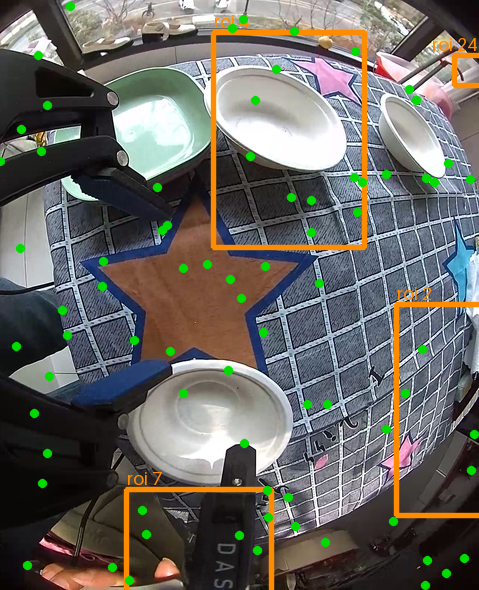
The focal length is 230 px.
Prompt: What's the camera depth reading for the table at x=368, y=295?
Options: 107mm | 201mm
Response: 201mm

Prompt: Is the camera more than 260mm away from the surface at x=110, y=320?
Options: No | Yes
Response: No

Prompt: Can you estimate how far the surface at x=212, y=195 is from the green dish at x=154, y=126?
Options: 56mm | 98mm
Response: 98mm

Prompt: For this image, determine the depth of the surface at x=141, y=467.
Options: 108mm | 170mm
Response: 170mm

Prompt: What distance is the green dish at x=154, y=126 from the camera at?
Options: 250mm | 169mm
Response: 169mm

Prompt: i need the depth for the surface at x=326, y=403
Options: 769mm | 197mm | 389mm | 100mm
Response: 197mm

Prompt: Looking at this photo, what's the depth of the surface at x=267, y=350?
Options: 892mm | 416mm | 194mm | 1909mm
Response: 194mm

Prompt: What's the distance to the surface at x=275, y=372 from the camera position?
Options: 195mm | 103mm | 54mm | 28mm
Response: 195mm

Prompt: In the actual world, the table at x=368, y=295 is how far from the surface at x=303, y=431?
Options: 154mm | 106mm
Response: 154mm

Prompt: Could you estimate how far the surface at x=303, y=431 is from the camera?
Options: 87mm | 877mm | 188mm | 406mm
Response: 188mm

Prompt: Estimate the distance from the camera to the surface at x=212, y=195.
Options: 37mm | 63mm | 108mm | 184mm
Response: 184mm

